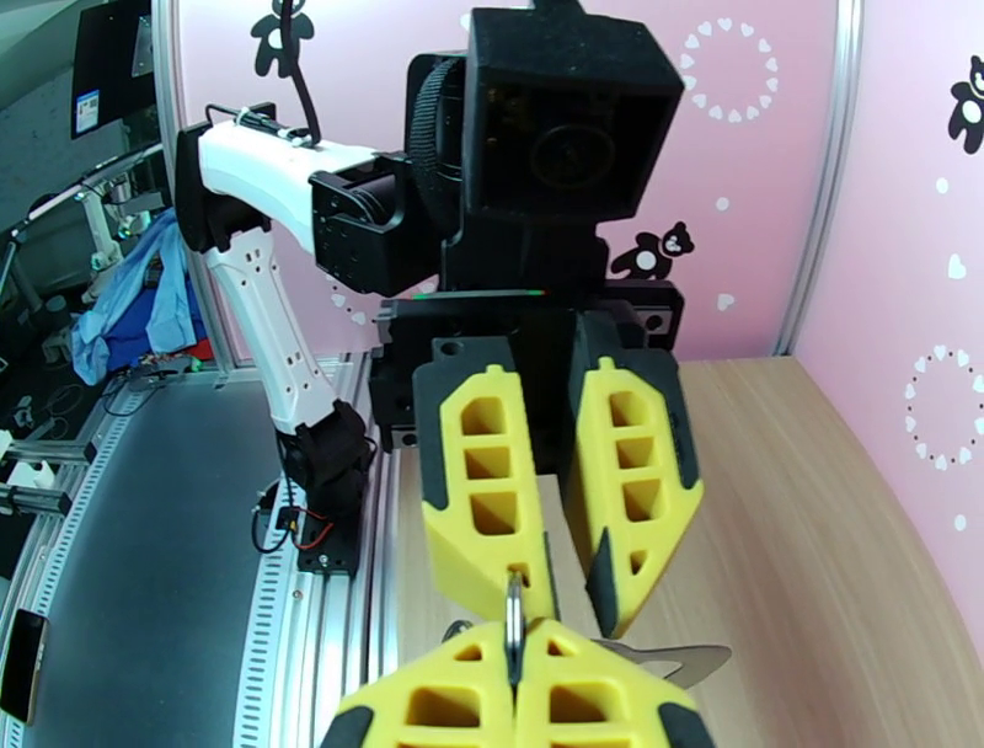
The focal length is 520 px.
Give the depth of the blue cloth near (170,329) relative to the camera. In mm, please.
About 804 mm.
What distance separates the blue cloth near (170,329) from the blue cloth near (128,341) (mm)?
About 96 mm.
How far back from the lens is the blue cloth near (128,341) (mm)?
About 766 mm.
